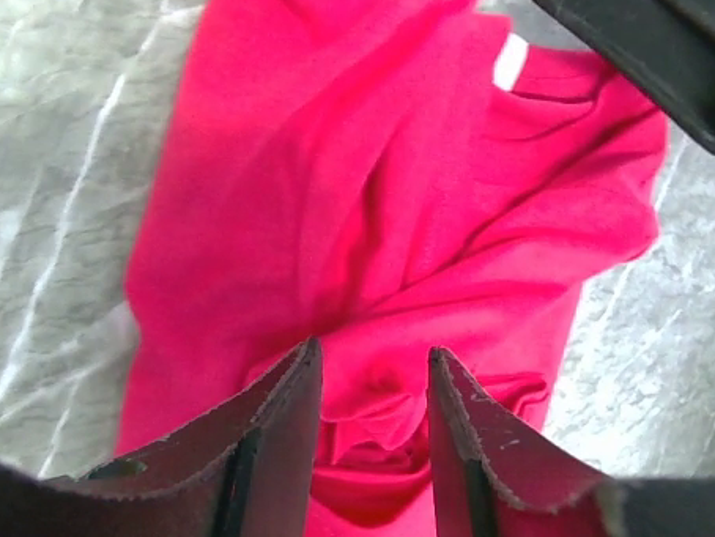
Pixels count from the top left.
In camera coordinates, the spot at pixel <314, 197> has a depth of 21.1 cm.
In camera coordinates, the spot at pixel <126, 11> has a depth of 18.4 cm.
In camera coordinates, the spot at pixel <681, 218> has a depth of 38.8 cm.
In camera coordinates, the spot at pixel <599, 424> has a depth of 38.5 cm.
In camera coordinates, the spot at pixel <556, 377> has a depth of 34.7 cm.
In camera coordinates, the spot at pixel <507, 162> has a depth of 27.9 cm.
